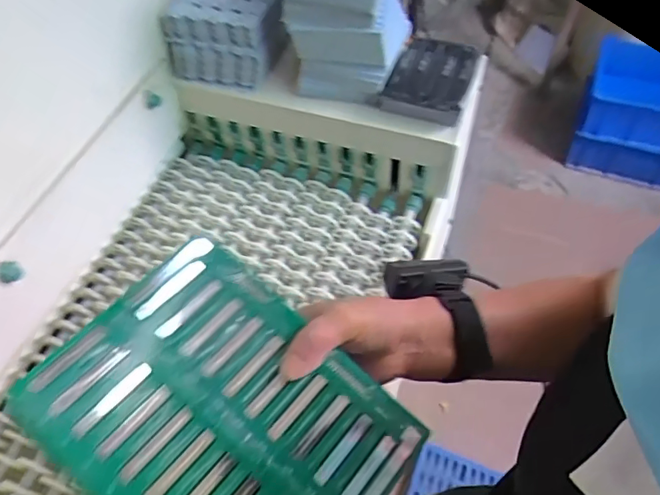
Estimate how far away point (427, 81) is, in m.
0.657
